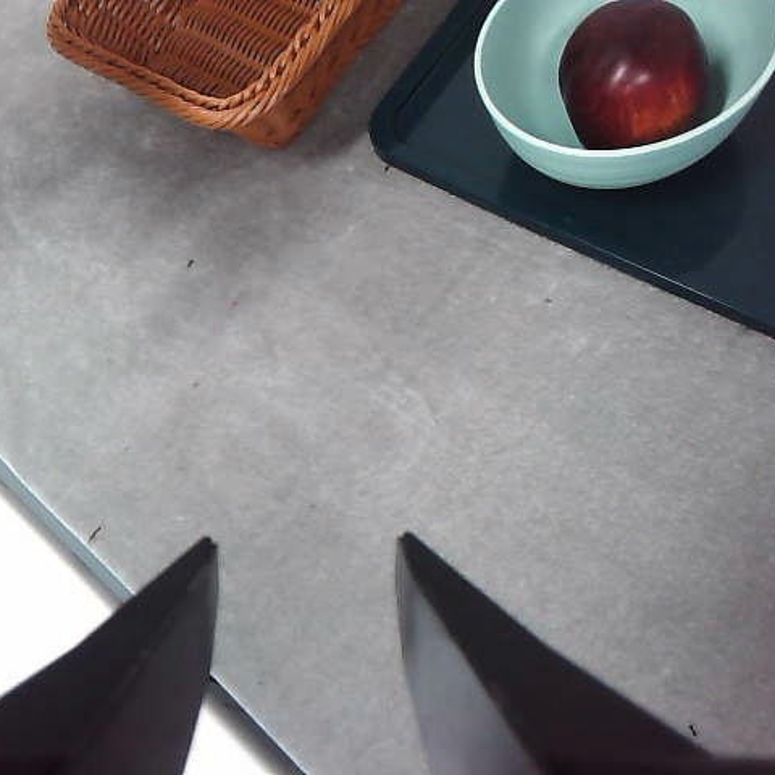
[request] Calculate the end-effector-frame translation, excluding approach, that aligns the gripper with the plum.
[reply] Move 13.4 centimeters to the right and 8.4 centimeters up.
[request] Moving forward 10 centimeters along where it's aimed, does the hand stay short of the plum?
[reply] Yes
